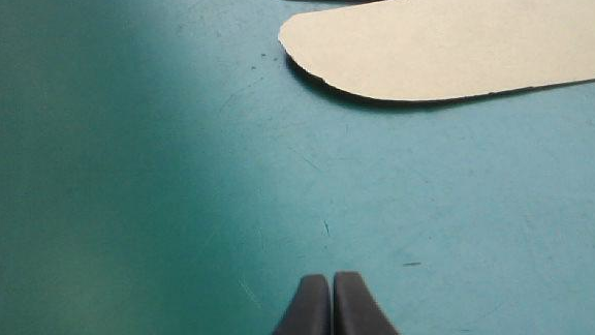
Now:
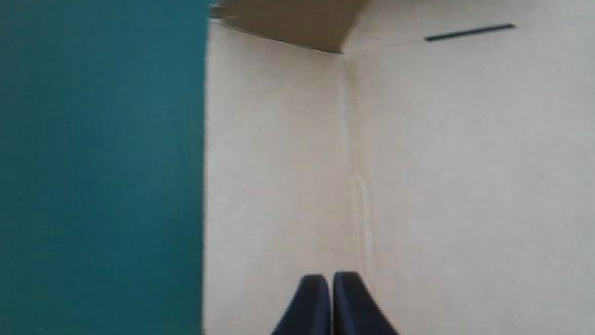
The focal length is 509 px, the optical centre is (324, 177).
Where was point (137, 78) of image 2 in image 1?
out of view
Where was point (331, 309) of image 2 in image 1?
on the gripper
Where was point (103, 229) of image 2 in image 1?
out of view
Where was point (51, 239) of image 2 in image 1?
out of view
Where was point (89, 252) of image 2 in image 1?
out of view
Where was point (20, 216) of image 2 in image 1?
out of view
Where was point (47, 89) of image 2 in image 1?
out of view
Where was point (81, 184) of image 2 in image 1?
out of view
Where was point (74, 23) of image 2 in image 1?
out of view
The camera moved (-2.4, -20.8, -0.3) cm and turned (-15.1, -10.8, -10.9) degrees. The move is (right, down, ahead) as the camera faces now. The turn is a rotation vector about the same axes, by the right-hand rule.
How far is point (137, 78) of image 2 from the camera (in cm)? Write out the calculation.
Same point in image 1: out of view, so can't triangulate
Depth ≈ 39.2 cm
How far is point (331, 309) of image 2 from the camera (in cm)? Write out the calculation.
Same point in image 1: it moves with the camera, so can't triangulate
Depth ≈ 9.9 cm
